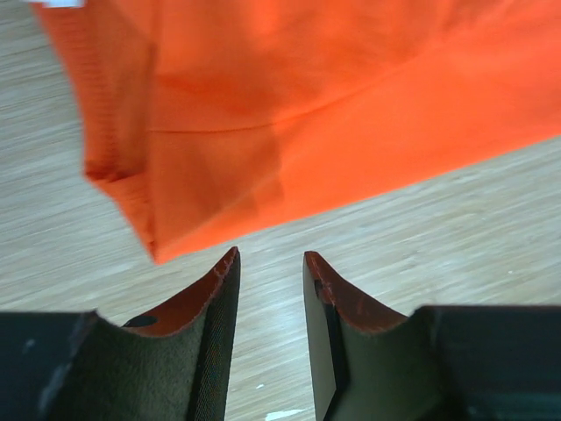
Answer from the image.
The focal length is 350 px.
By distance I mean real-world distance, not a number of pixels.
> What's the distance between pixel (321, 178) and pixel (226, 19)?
3.5 inches
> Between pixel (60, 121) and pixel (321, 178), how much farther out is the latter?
1.5 inches
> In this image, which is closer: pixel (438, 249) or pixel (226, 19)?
pixel (226, 19)
